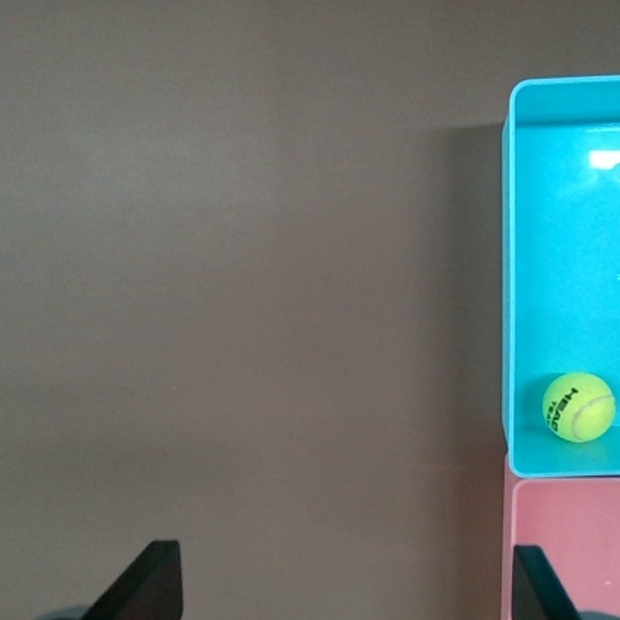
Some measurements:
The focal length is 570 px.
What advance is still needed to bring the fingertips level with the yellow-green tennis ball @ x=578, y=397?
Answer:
Roughly 35.7 cm.
